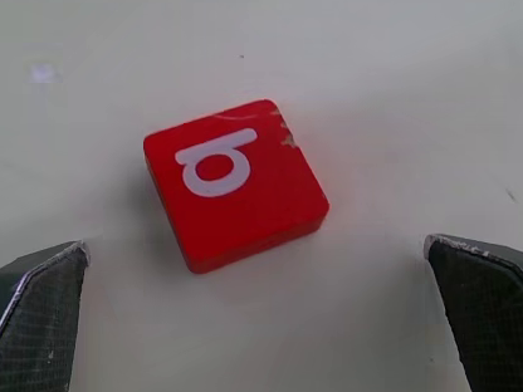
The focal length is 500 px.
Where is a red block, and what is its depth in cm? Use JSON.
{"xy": [239, 189], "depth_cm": 10.1}
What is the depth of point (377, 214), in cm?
11.0
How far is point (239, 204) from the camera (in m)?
0.100
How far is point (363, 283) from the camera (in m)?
0.103
